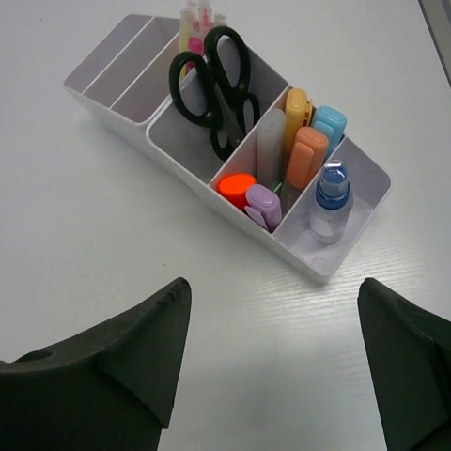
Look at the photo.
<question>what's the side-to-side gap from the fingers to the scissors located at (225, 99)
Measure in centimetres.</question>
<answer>3.5 centimetres to the left</answer>
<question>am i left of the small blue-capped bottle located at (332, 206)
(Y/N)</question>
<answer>Y</answer>
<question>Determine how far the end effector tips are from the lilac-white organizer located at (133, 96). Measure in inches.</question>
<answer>7.8 inches</answer>
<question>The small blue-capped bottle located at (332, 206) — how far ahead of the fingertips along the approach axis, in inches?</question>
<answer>3.6 inches</answer>
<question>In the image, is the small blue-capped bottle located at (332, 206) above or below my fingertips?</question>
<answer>above</answer>
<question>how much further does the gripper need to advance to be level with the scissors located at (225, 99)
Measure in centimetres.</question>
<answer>15.9 centimetres</answer>
